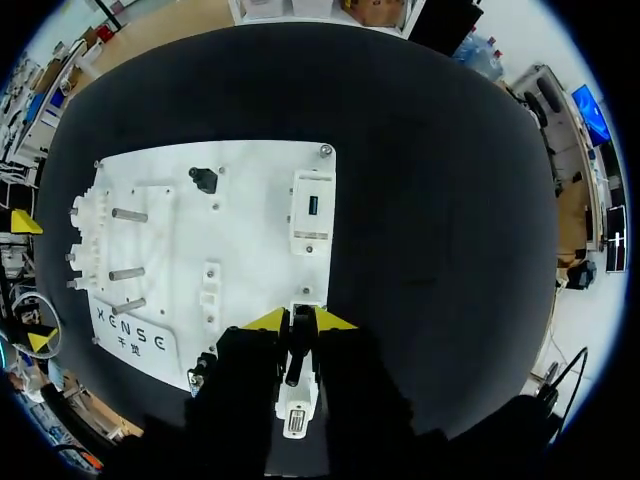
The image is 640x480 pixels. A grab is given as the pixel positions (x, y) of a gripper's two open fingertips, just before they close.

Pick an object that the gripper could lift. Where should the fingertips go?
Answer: [[277, 211], [346, 215]]

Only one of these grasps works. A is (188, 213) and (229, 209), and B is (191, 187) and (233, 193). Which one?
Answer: B

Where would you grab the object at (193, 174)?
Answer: [[193, 184], [233, 185]]

